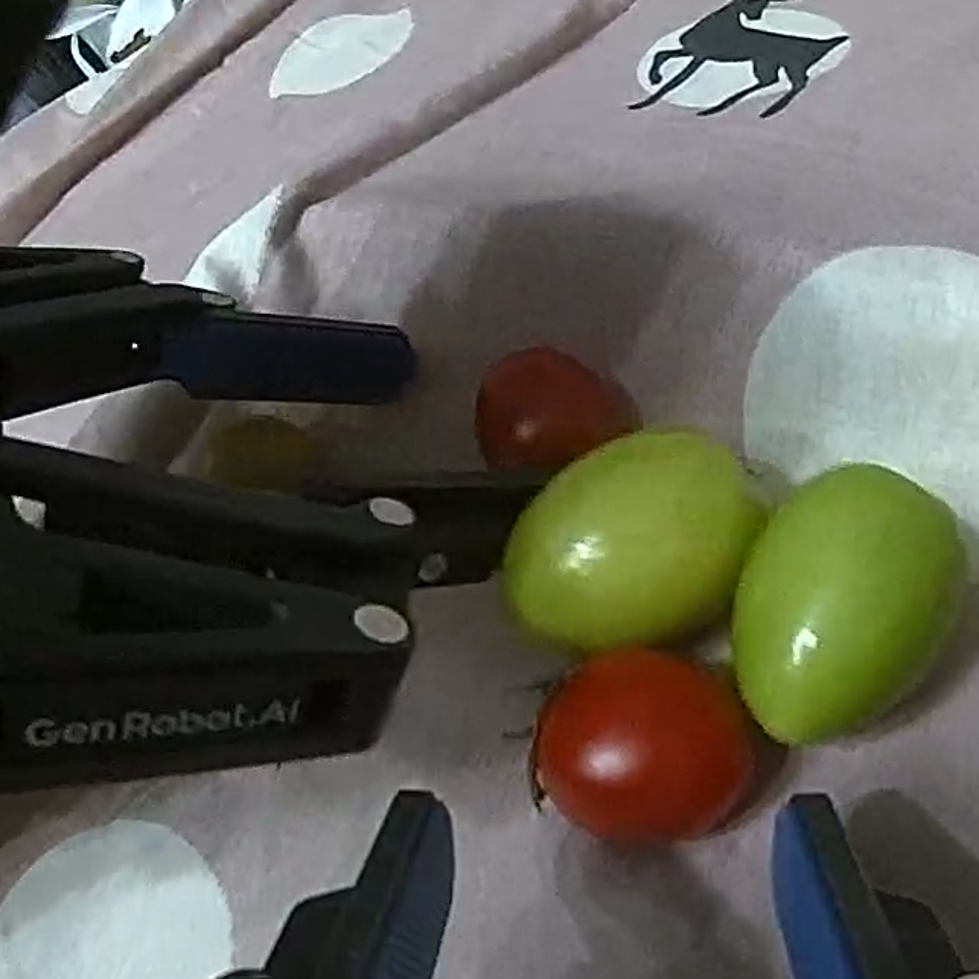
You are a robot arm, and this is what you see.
From the viewpoint of this photo, the brighter round red tomato at <637, 746> is 133 mm away.
The width of the brighter round red tomato at <637, 746> is 33 mm.
